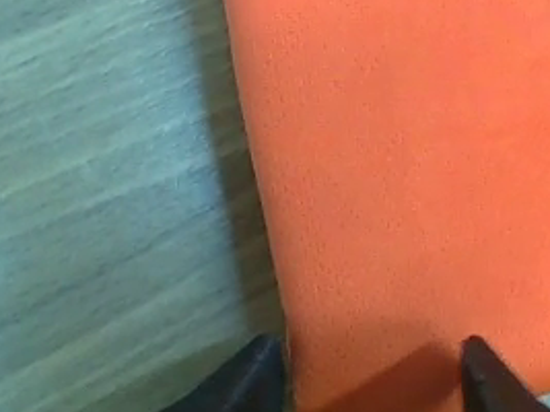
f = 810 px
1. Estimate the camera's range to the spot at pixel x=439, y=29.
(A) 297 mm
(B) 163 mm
(B)
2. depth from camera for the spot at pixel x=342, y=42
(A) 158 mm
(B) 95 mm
(A)
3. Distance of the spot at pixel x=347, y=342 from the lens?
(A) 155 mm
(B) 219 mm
(A)
